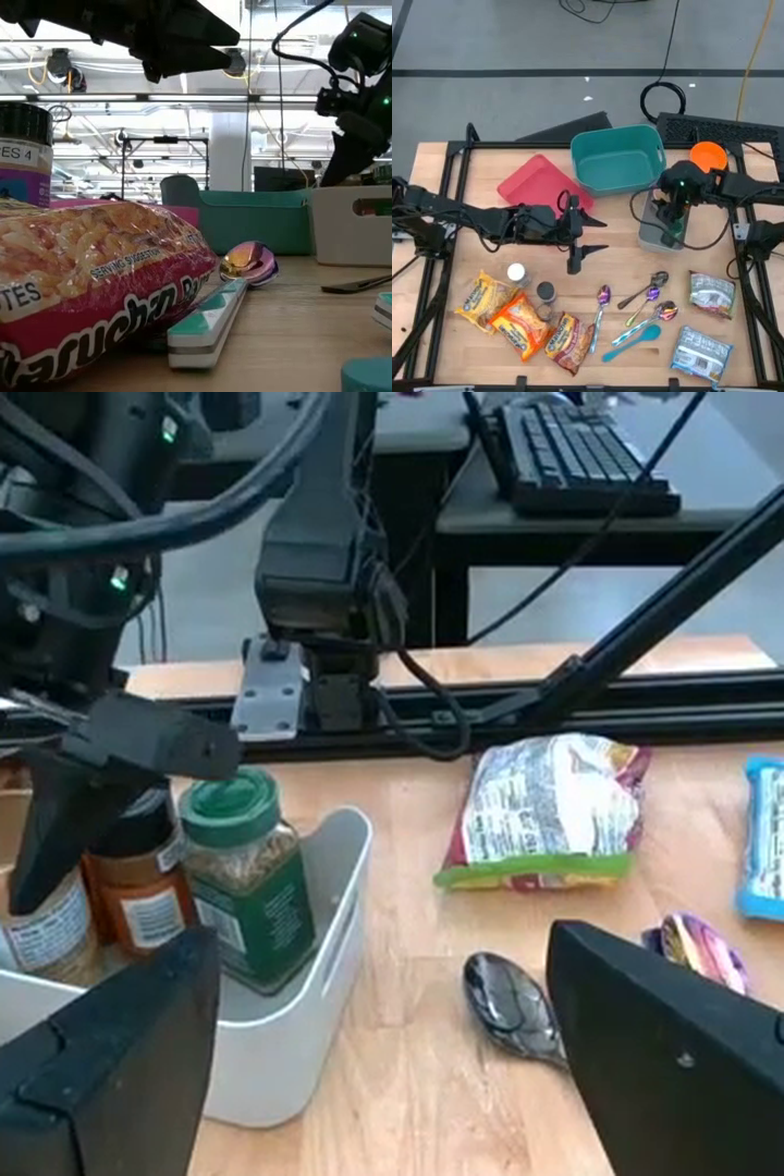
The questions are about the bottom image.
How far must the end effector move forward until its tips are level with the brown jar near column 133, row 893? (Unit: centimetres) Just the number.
22.1
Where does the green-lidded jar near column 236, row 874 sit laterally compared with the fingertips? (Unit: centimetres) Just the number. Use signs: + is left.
4.2
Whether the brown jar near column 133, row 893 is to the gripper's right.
no
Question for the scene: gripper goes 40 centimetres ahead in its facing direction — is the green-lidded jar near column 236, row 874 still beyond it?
no
